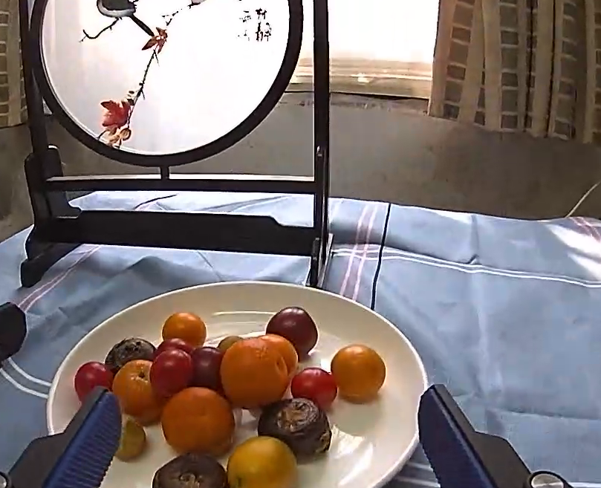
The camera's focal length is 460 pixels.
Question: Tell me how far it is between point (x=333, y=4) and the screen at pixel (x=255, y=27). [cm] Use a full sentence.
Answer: The Euclidean distance from point (x=333, y=4) to the screen at pixel (x=255, y=27) measures 75.1 centimetres.

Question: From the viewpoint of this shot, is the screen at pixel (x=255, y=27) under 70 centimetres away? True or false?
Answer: true

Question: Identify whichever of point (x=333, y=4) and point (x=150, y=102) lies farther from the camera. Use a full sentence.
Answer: Looking at point (x=333, y=4) and point (x=150, y=102), the one further back is point (x=333, y=4).

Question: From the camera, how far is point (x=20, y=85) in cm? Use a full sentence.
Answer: Looking through the camera, point (x=20, y=85) is about 101.3 centimetres away.

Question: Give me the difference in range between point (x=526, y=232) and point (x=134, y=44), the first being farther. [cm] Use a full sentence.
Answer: The extra depth of point (x=526, y=232) over point (x=134, y=44) is 17.6 centimetres.

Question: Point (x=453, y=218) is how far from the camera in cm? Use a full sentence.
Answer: From the lens, point (x=453, y=218) is about 63.7 centimetres away.

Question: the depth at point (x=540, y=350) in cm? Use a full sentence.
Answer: Looking through the camera, point (x=540, y=350) is about 36.1 centimetres away.

